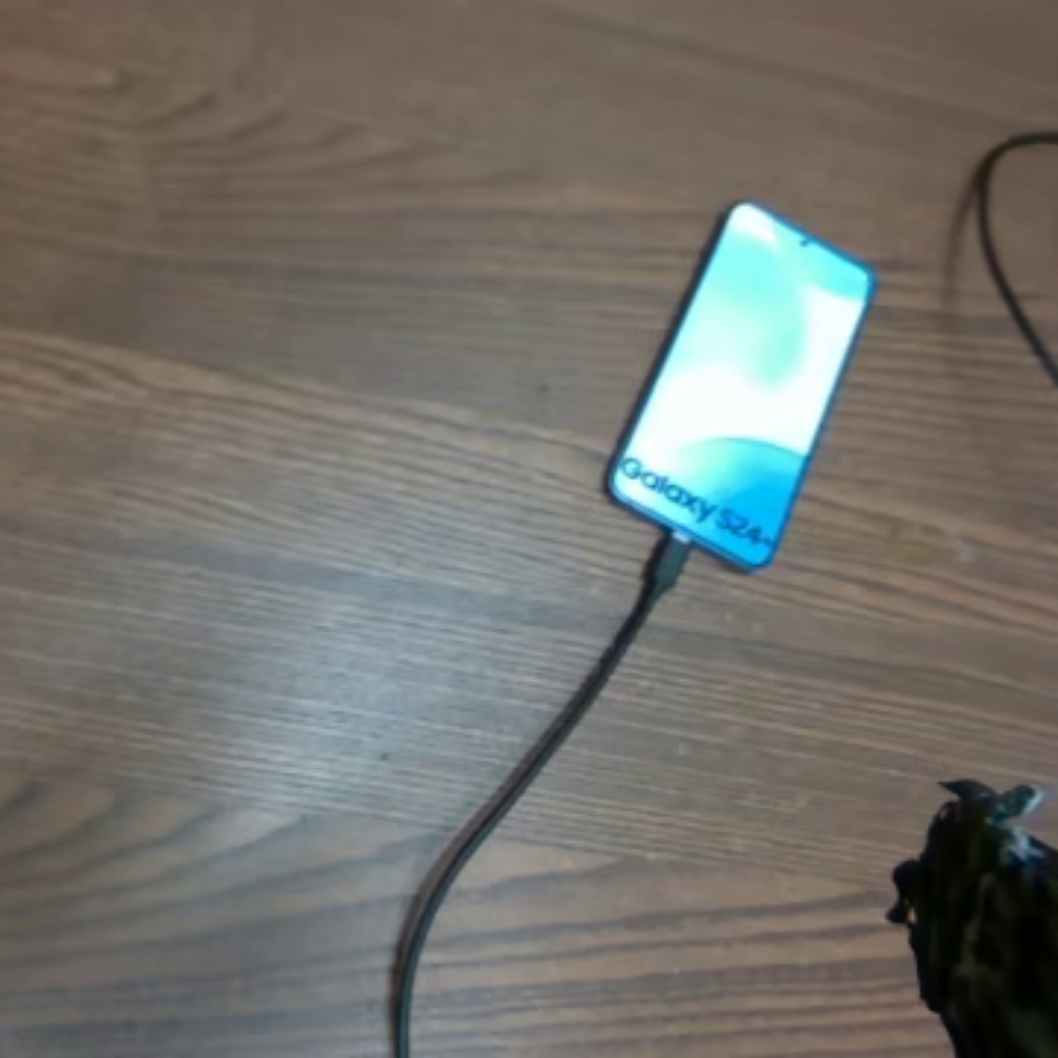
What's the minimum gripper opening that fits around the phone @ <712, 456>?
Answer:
0.075 meters
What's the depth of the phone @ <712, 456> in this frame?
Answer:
0.394 meters
